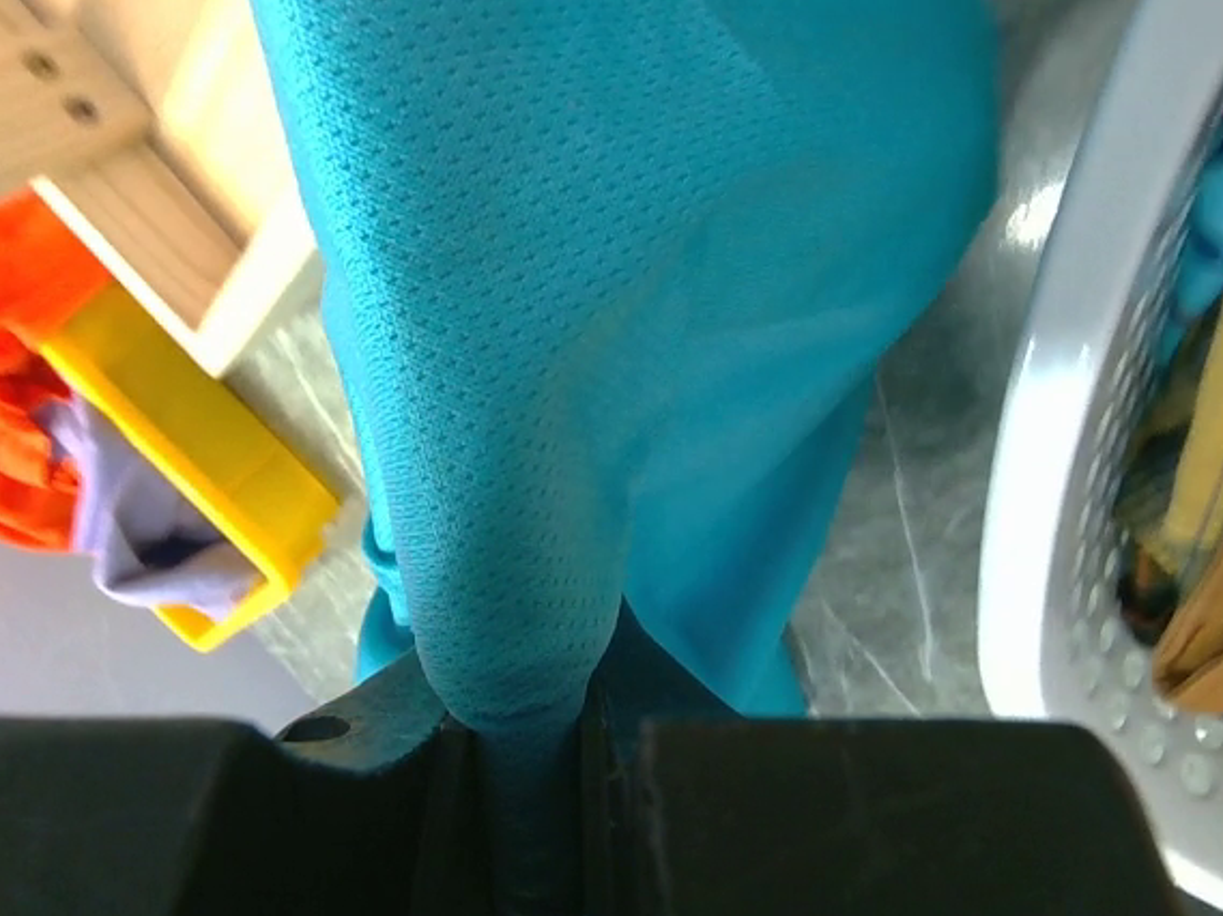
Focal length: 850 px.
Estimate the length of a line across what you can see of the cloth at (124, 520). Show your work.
Real span ≈ 5.0 cm
Edge pixels: (91, 554), (165, 480)
Span in pixels = √((165 - 91)² + (554 - 480)²) = 105 px
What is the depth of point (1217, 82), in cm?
9.9
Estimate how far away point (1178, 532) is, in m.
0.158
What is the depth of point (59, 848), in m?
0.031
